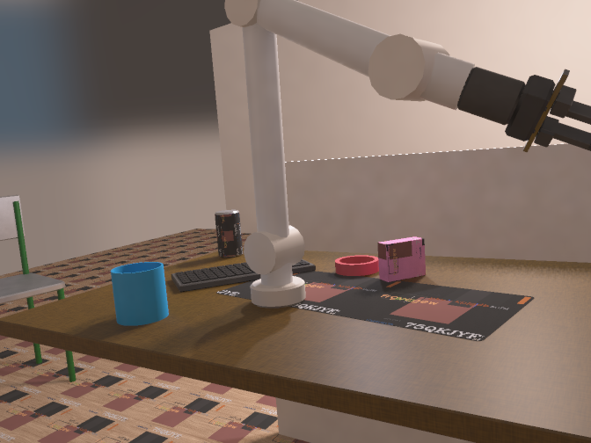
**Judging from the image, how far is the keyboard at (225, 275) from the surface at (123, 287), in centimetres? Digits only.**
28.4

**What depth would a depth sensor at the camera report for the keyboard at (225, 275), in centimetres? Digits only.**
111.0

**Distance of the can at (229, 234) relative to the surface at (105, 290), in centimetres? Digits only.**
36.1

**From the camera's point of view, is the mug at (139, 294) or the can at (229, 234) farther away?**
can

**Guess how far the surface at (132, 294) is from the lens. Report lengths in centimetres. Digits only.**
86.1

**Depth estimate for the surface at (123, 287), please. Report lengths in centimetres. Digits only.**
86.1

